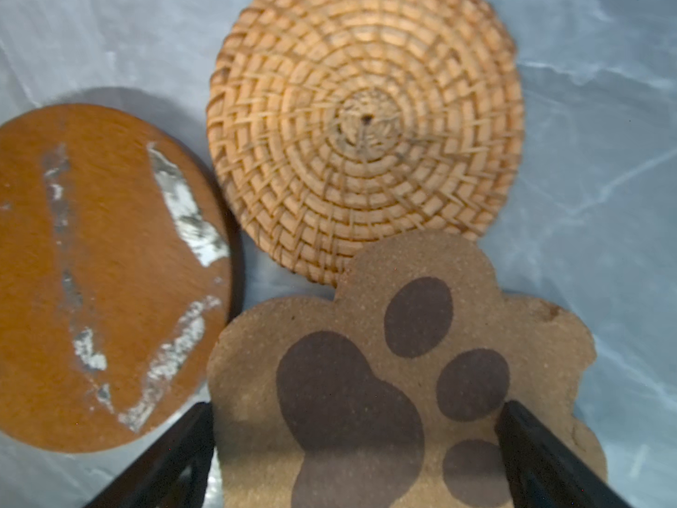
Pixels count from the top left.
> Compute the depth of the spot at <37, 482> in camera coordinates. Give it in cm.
around 12.9 cm
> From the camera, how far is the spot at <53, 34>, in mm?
around 123 mm
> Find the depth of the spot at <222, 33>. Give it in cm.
around 11.5 cm
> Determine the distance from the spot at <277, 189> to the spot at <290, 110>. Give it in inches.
around 1.0 in
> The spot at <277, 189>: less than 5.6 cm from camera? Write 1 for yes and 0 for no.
0
